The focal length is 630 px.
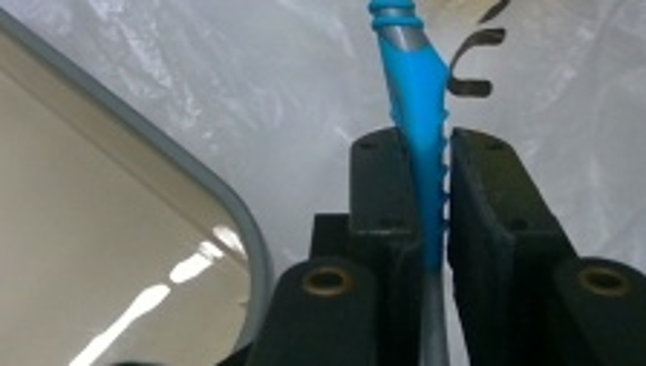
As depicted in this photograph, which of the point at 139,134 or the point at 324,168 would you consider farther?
the point at 324,168

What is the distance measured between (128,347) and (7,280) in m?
0.055

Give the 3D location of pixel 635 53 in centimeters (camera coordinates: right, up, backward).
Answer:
(14.1, 5.8, -26.7)

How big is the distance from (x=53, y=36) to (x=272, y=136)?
0.077m

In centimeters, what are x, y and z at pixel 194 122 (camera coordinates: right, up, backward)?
(-4.0, 1.9, -20.1)

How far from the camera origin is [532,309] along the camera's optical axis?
0.074m

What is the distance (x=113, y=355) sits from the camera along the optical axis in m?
0.243

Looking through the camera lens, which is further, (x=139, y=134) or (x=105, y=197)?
(x=105, y=197)

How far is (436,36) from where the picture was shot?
0.868 feet

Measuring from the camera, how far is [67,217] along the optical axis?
259 millimetres

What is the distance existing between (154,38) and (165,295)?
0.329 feet

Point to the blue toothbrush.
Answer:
(408,76)

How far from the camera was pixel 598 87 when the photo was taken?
262mm

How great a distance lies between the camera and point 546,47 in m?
0.268

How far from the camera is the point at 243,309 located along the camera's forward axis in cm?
24.6

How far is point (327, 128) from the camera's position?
0.783 ft

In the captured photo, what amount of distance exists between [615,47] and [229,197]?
195 millimetres

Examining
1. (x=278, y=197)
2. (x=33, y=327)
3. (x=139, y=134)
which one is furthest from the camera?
(x=33, y=327)
